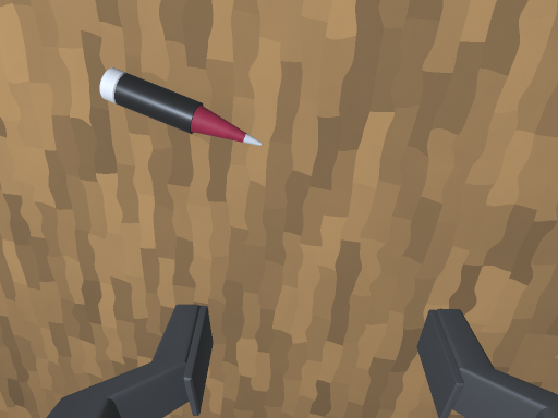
Need the farther of the spot at pixel (x=46, y=332) and the spot at pixel (x=375, y=93) from the camera.
Options: the spot at pixel (x=46, y=332) | the spot at pixel (x=375, y=93)
Answer:
the spot at pixel (x=46, y=332)
Need the farther of the spot at pixel (x=105, y=64) and the spot at pixel (x=120, y=224) from the camera.
Options: the spot at pixel (x=120, y=224) | the spot at pixel (x=105, y=64)
Answer:
the spot at pixel (x=120, y=224)
Need the farther of the spot at pixel (x=529, y=95) and the spot at pixel (x=276, y=377) from the camera.
Options: the spot at pixel (x=276, y=377) | the spot at pixel (x=529, y=95)
Answer:
the spot at pixel (x=276, y=377)
Need the farther of the spot at pixel (x=296, y=409) and the marker at (x=167, y=107) from the camera.
Options: the marker at (x=167, y=107) | the spot at pixel (x=296, y=409)
Answer:
the spot at pixel (x=296, y=409)
